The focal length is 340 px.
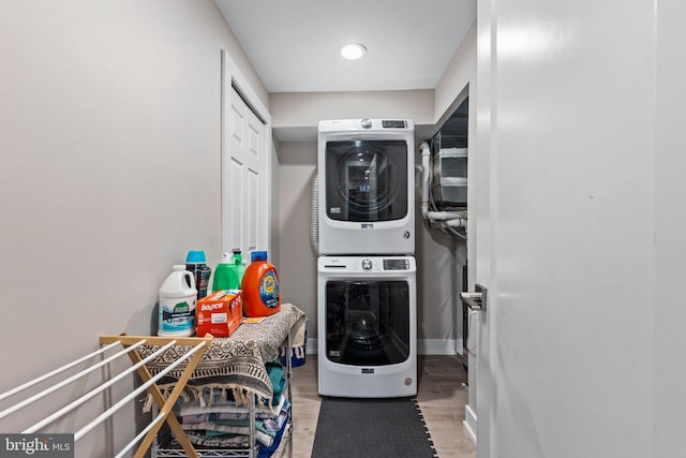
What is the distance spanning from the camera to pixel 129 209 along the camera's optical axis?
3.30ft

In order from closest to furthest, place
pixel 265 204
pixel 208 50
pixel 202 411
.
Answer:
pixel 202 411 → pixel 208 50 → pixel 265 204

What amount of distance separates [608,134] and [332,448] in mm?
1898

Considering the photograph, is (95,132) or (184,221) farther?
(184,221)

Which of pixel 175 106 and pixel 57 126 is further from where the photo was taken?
pixel 175 106

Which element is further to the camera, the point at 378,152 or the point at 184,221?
the point at 378,152

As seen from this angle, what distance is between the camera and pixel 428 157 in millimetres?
2980

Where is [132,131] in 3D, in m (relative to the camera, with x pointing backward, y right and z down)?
(-1.02, -0.64, -0.30)

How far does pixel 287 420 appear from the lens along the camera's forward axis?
1.43m

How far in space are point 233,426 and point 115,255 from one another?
65 cm

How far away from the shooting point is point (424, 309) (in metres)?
3.14

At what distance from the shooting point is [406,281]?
229 centimetres

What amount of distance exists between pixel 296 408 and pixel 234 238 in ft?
3.87

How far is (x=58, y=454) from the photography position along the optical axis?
626mm

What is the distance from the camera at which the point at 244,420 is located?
1099 mm

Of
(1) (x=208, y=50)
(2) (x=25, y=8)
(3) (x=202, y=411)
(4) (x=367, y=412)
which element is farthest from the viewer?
(4) (x=367, y=412)

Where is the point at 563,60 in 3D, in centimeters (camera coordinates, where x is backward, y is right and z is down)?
(-51, 34, -26)

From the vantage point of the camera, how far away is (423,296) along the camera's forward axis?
3.14 meters

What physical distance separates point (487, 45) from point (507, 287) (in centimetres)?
58

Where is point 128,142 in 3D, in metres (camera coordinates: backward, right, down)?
(-1.00, -0.64, -0.26)

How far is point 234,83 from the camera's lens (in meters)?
1.94

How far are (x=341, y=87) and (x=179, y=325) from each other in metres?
2.19

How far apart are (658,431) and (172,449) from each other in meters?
1.24
